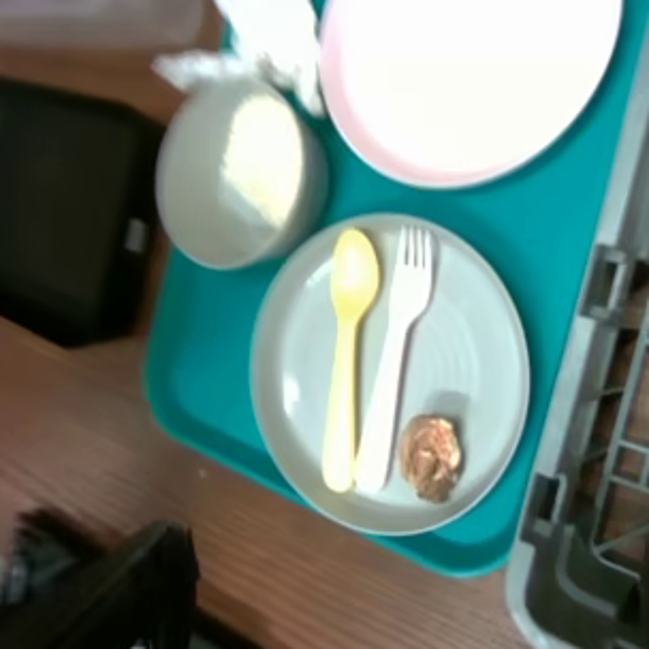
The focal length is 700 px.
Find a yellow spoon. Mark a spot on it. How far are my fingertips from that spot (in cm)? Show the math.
Where the fingertips would meet: at (415, 558), depth ≈ 9.5 cm
Yellow spoon: at (353, 255), depth ≈ 42.3 cm
Forward = object depth - fingertip depth = 42.3 - 9.5 = 32.8 cm
Right of the fingertips ≈ -3.8 cm
Down from the fingertips ≈ -6.4 cm
Distance = √(forward² + right² + down²) = √(32.8² + (-3.8)² + (-6.4)²) = 33.6 cm
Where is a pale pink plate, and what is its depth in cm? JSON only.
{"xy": [472, 18], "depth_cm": 40.6}
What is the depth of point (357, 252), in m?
0.422
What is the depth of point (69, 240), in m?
0.571
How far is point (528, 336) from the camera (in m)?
0.385
